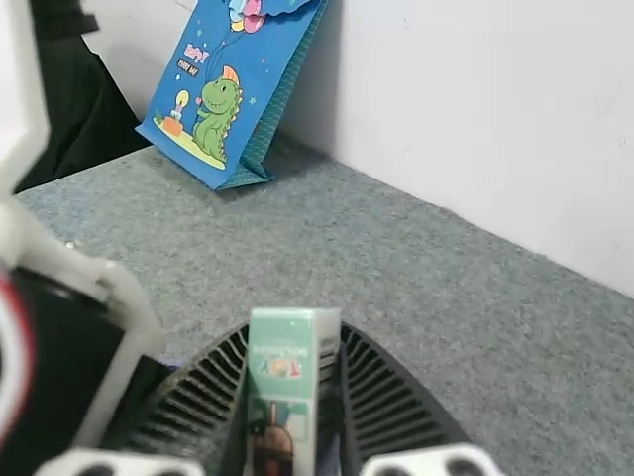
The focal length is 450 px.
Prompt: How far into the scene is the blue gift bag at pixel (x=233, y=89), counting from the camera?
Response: ~53.5 cm.

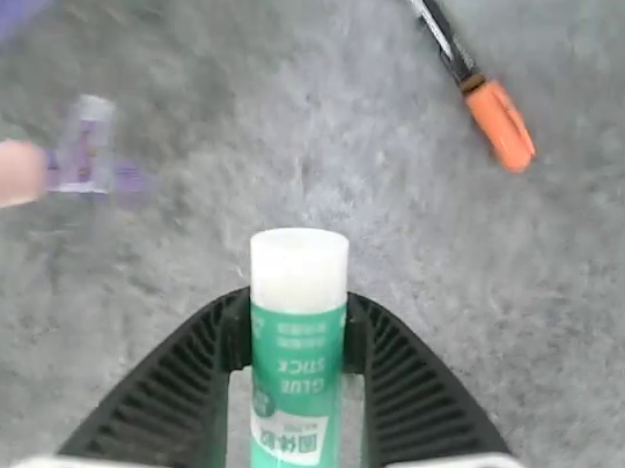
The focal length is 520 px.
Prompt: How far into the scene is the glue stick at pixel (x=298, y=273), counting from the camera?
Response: ~11.3 cm.

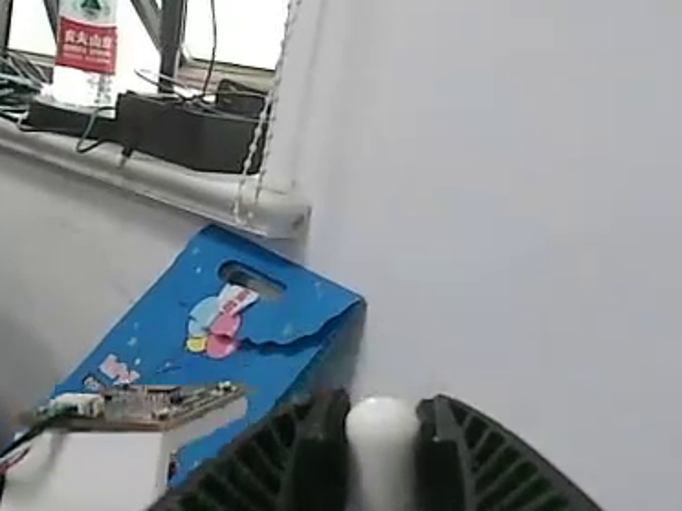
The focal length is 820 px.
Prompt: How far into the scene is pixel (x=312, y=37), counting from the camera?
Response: ~65.1 cm.

